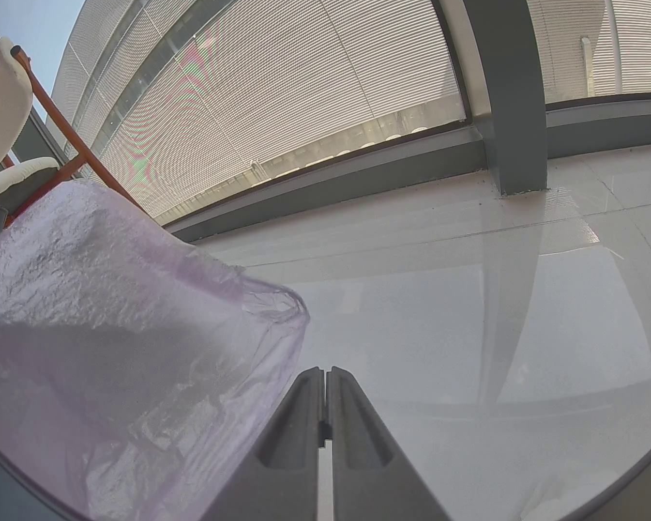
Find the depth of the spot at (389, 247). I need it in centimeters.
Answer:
32.0 cm
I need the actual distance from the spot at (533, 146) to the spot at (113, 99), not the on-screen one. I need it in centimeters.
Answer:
94.5 cm
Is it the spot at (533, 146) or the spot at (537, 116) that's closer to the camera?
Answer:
the spot at (537, 116)
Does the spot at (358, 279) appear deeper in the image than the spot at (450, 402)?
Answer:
yes
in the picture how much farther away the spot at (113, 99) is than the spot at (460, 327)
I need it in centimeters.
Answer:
28.1 cm
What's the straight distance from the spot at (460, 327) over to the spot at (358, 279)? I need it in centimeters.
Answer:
13.4 cm
